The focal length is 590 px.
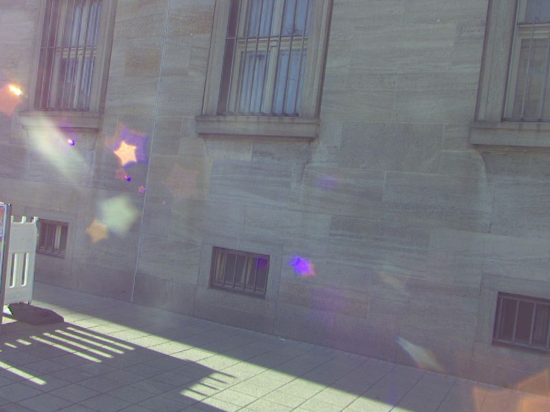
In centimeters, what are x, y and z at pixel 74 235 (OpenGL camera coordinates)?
(-305, -43, -866)

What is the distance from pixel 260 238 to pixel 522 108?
317cm

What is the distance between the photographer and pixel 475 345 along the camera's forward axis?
21.2 feet

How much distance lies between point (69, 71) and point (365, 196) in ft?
16.8

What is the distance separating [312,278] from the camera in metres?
7.18

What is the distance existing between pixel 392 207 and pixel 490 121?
1293mm

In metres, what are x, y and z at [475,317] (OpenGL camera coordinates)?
(2.03, -1.11, -6.49)

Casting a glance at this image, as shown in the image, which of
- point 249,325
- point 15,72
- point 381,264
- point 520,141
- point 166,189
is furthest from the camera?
point 15,72

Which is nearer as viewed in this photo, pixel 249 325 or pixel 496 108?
pixel 496 108

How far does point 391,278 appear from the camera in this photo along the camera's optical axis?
685 centimetres

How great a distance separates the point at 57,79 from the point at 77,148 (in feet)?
4.72

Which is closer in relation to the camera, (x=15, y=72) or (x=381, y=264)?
(x=381, y=264)

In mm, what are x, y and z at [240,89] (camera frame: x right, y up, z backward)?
(-489, 1518, -8096)

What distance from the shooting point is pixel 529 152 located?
6.38 metres

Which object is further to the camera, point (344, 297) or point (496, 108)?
point (344, 297)

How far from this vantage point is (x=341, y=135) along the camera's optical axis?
23.6 ft

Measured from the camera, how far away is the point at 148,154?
27.0ft

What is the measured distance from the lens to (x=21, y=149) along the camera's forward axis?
920 centimetres

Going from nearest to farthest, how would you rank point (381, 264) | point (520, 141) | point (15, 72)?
point (520, 141), point (381, 264), point (15, 72)

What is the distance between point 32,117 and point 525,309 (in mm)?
7255

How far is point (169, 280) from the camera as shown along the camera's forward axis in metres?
7.94

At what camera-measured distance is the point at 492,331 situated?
642cm

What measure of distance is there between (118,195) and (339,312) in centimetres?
355
